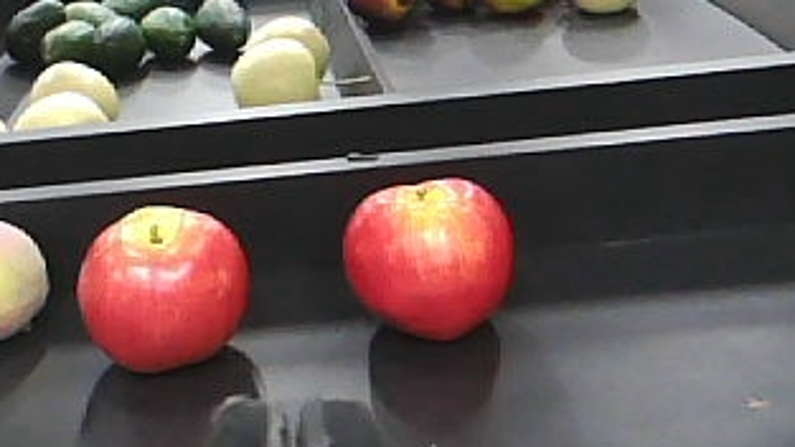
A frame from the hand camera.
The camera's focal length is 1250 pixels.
### Gust hitting the lemon on its centre-facing side: would it move left or right in the photo?
A: right B: left
B

### Which way does the dark apple slide in the picture if it's pulled toward the lemon, right or left?
A: left B: right
A

### Would a camera move just long enough to touch the lemon be too short to touch the dark apple?
A: yes B: no
B

